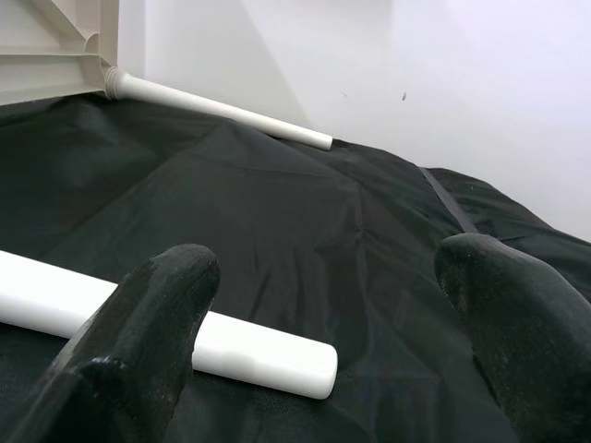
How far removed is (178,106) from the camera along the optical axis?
2.022ft

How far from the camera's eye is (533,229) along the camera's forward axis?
15.87 inches

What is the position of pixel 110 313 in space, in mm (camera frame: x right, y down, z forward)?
(-32, 17, 65)

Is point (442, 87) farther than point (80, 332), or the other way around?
point (442, 87)

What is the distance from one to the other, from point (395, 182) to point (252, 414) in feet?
1.36

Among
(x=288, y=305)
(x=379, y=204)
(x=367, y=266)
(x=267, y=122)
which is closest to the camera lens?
(x=288, y=305)

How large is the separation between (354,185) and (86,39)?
42.2 cm

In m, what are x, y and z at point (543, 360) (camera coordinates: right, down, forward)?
(0.043, 0.025, 0.063)

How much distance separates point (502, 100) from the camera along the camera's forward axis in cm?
61.8

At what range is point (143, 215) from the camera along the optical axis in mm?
273

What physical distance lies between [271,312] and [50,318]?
10.8cm

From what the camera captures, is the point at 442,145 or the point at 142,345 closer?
the point at 142,345

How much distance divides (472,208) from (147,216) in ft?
1.31

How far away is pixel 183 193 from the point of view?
32.0cm

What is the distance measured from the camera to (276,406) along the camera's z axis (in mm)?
160

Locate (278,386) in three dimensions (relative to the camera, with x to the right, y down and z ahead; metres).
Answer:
(-0.006, 0.077, 0.167)

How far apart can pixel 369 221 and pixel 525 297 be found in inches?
11.50

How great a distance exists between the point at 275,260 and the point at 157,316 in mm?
194

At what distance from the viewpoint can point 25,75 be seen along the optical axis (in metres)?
0.43

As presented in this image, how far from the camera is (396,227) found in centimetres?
36.1

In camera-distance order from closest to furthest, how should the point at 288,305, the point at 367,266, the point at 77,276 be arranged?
1. the point at 77,276
2. the point at 288,305
3. the point at 367,266

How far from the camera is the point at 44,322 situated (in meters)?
0.16

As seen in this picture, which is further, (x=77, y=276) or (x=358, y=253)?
(x=358, y=253)
